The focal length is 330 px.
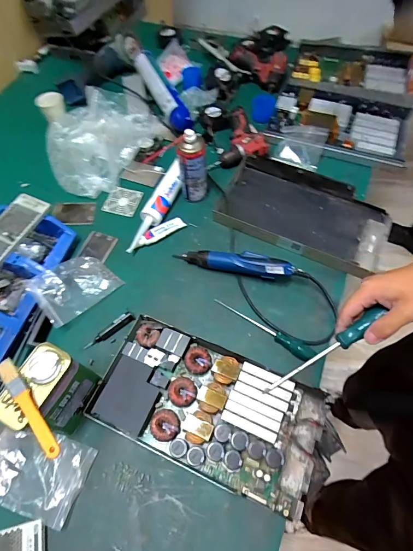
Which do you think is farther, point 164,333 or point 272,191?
point 272,191

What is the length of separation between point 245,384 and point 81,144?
723 mm

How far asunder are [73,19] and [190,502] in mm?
1354

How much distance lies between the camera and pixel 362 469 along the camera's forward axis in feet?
3.716

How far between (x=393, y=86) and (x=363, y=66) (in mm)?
127

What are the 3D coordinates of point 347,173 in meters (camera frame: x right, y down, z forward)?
(0.387, -0.281, 0.897)

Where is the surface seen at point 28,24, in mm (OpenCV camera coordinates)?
(-574, -810, 1051)

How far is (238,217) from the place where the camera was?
76.8cm

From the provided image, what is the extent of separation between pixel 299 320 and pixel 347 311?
0.863ft

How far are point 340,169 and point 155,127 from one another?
21.07 inches

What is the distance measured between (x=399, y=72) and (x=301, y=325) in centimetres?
86.3

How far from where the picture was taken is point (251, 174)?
883 millimetres

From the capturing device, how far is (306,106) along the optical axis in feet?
3.145

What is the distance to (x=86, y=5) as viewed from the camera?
1016mm

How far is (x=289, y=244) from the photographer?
74.8cm

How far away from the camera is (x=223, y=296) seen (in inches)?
28.05

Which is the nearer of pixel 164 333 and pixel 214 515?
pixel 214 515

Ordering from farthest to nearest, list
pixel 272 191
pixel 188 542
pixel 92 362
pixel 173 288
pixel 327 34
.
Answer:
pixel 327 34 > pixel 272 191 > pixel 173 288 > pixel 92 362 > pixel 188 542

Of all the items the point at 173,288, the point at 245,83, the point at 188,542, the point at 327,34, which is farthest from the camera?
the point at 327,34

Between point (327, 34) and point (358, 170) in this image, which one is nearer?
point (358, 170)

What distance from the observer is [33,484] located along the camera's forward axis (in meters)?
0.540

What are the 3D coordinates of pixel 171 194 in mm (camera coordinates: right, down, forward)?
(-85, -200, 801)

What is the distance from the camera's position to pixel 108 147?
86.0cm
